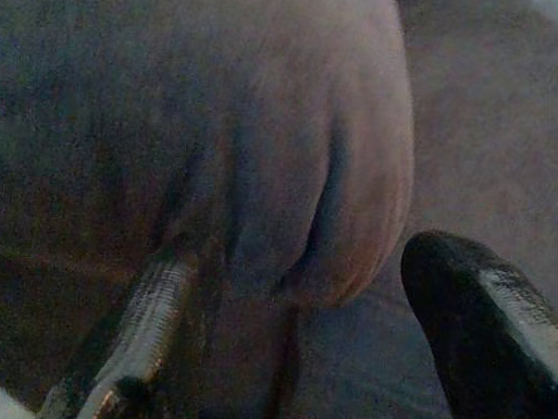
**How far away does point (272, 2) sit from the point where this was shot? Round it.**
9cm

**How far do you reckon point (286, 331) is from point (23, 152)? Round it.**
15cm

**How far does point (23, 152) lie from the point of view of this shot? Round it.**
9cm

**Between point (368, 96) and point (286, 331), which is further from where the shot was taken?**
Point (286, 331)

